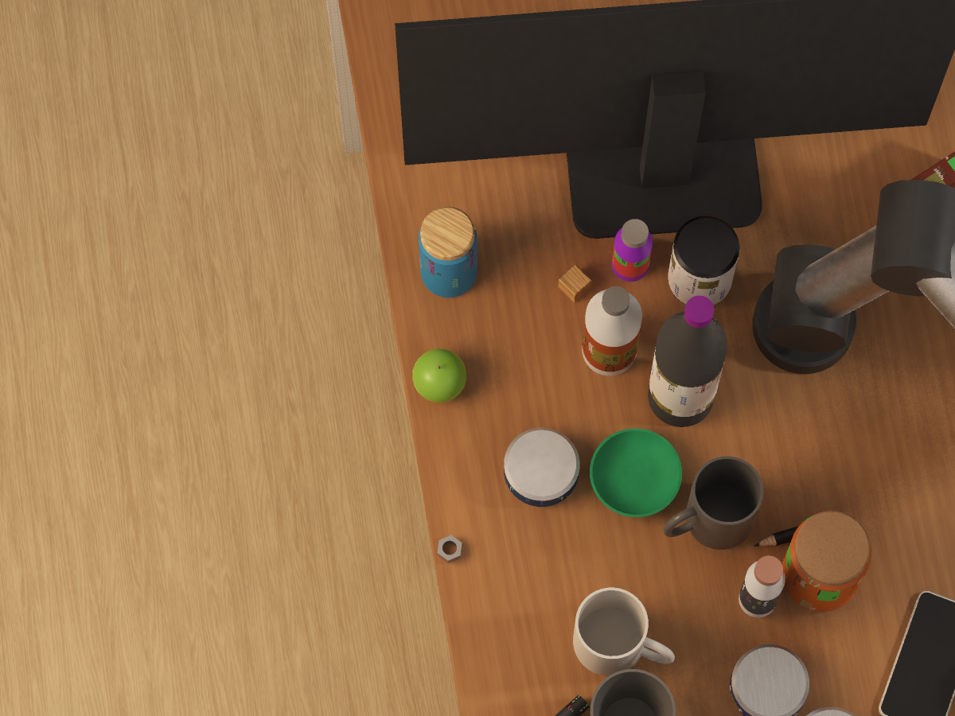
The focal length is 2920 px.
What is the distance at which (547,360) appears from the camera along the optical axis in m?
3.329

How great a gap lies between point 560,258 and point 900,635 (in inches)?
22.80

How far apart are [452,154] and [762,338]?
40.8 centimetres

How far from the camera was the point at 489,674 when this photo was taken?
3.217 m

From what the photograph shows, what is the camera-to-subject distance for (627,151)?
3.398m

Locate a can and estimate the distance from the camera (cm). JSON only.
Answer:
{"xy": [541, 467], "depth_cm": 325.4}

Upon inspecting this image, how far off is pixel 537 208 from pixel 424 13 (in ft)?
0.922

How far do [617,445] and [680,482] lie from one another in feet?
0.278

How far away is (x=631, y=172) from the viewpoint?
3390 millimetres

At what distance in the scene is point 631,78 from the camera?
314.2 cm

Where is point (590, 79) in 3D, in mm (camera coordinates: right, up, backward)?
(121, 300, -3135)

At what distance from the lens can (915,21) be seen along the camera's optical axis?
3.061 m

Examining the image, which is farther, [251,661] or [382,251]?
[251,661]

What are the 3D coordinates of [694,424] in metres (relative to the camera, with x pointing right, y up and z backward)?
(0.246, -0.075, -3.304)

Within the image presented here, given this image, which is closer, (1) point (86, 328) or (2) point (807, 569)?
(2) point (807, 569)

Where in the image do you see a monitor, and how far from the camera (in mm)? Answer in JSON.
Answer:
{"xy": [666, 94], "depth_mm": 3128}

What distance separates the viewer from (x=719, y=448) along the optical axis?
10.816 ft

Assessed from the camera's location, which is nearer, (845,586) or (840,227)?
(845,586)

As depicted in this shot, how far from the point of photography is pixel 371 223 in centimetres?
411.0
